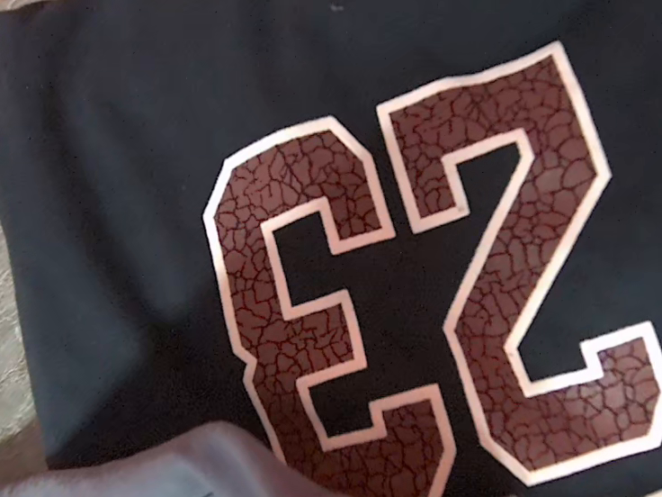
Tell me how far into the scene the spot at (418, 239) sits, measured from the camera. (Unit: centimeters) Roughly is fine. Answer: around 18 centimetres
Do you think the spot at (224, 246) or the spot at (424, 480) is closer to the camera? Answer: the spot at (424, 480)
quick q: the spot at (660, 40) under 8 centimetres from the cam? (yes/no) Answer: no
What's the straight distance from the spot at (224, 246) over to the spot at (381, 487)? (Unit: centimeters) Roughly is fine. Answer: around 8 centimetres
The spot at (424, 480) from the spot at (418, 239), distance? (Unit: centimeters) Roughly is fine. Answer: around 7 centimetres
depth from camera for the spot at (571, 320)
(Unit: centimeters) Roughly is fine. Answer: around 17 centimetres
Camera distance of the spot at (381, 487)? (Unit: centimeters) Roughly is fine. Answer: around 17 centimetres
